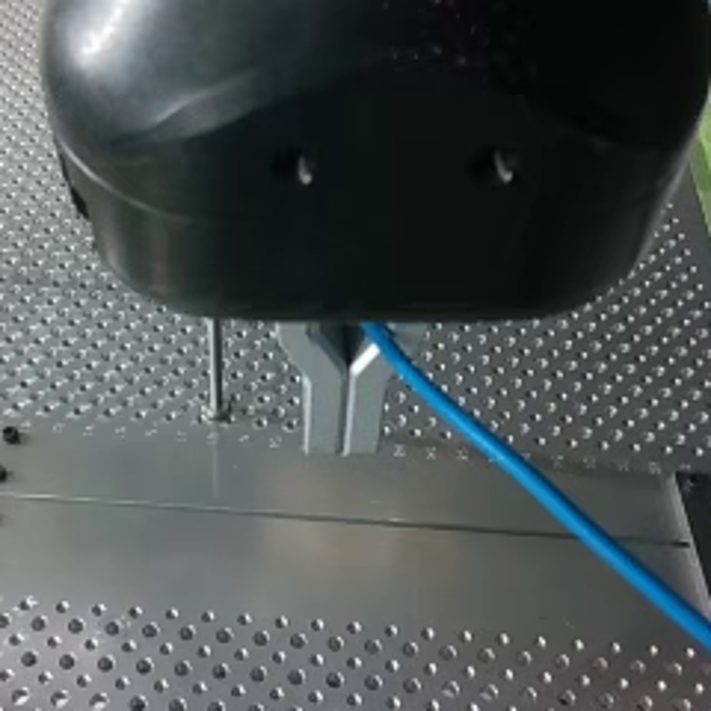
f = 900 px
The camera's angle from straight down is 44 degrees.
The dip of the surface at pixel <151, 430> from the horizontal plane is 0 degrees.
